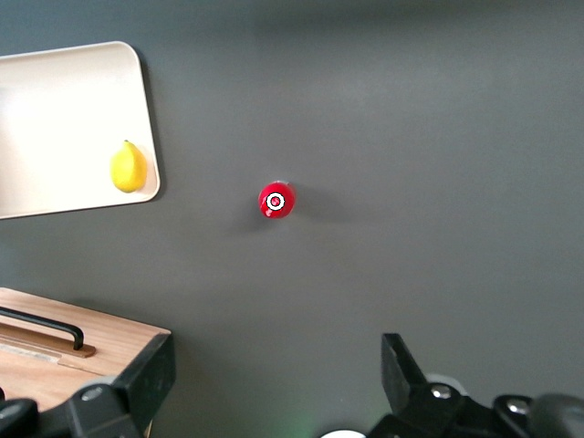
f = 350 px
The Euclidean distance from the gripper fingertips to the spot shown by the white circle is 31 cm.
